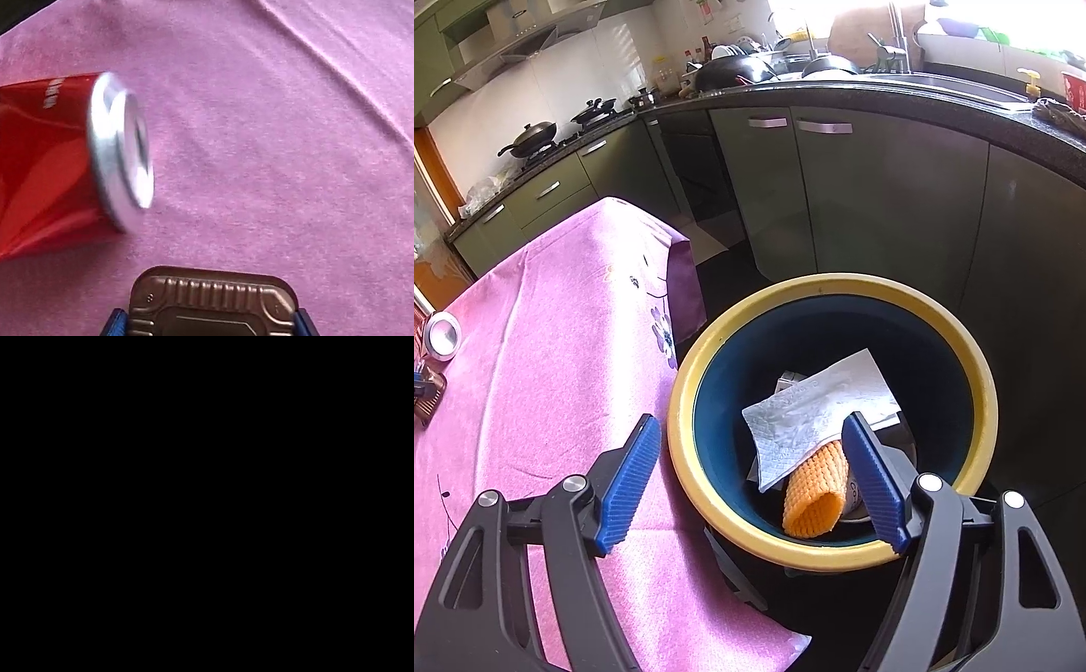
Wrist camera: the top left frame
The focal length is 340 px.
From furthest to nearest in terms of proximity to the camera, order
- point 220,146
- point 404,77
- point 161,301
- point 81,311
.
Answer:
point 404,77 → point 220,146 → point 81,311 → point 161,301

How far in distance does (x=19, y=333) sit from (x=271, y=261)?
0.12 metres

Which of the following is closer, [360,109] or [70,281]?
[70,281]

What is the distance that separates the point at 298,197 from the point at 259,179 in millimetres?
20

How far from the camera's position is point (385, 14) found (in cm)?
21.0

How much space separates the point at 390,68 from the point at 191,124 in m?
0.14

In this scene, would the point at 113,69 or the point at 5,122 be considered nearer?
the point at 5,122

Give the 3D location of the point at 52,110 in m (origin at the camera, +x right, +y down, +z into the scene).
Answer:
(-0.053, -0.022, 0.107)

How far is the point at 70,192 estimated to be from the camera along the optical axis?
0.11 metres

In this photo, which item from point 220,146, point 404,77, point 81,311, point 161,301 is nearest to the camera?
point 161,301

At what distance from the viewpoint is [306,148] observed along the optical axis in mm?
163

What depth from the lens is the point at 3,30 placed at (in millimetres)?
1280

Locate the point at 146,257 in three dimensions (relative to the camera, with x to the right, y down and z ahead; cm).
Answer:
(-2.7, 3.9, 14.2)

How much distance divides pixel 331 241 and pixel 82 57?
0.17m

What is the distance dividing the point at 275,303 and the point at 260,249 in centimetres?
4.5

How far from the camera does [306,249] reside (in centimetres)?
14.1

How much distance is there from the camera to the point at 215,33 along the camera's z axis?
195 mm

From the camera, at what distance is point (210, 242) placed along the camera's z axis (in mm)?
144

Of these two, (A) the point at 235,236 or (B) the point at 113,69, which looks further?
(B) the point at 113,69

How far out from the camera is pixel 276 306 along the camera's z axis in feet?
0.32

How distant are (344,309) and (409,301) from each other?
0.04m

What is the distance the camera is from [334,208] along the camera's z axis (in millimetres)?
149

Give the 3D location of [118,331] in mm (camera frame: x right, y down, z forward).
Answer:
(-28, 50, 92)
